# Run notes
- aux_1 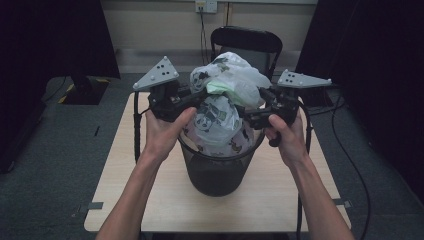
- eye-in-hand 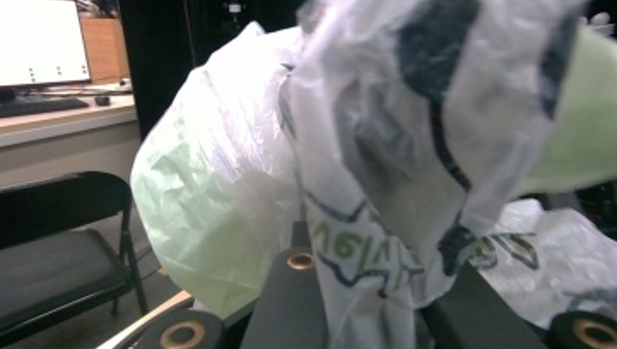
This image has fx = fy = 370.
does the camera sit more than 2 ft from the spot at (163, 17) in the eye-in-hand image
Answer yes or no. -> yes
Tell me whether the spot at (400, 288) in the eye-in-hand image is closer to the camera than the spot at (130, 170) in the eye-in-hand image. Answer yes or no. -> yes
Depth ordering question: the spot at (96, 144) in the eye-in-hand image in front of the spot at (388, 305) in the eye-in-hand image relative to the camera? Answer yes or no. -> no
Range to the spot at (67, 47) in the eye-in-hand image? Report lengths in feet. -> 5.5 ft
